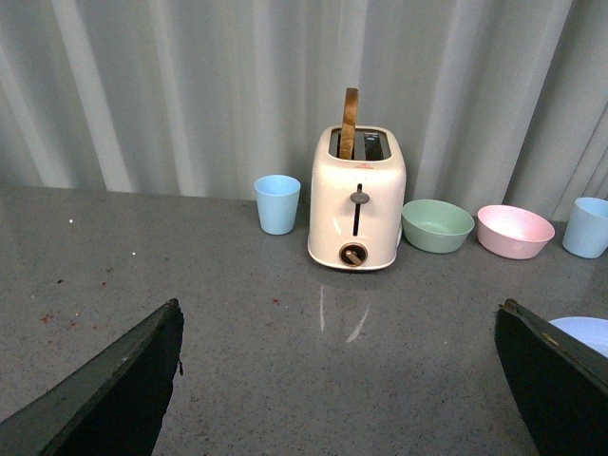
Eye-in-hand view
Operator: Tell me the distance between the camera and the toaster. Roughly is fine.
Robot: 478 millimeters
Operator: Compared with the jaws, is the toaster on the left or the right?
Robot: right
